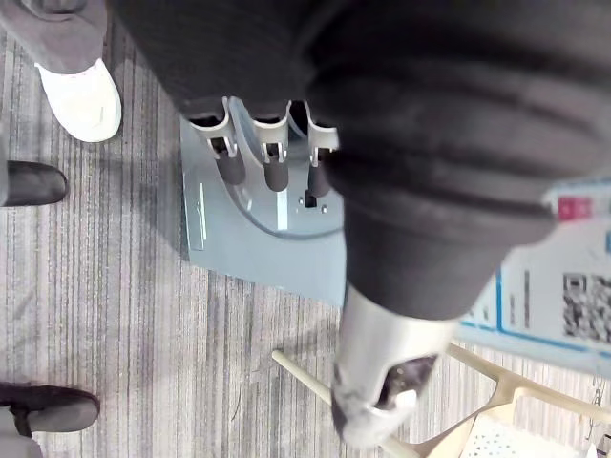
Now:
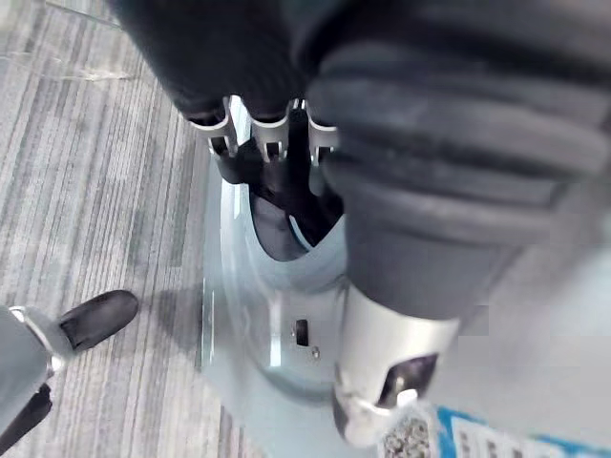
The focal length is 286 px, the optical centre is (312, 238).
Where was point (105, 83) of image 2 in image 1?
out of view
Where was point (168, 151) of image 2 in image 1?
hidden
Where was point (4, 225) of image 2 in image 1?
out of view
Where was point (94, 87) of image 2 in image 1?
out of view
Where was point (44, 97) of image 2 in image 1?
out of view
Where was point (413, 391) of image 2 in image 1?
on the gripper
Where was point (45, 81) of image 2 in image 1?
out of view
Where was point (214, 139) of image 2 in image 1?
on the gripper
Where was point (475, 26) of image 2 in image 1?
on the gripper
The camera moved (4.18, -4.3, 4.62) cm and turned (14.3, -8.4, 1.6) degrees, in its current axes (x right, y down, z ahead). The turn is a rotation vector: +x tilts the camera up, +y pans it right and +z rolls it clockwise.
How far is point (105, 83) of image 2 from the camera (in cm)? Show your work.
Match in image 1: out of view, so can't triangulate
Estimated depth ≈ 56.2 cm
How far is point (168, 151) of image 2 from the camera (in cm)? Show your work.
Match in image 1: hidden, so can't triangulate
Estimated depth ≈ 59.0 cm
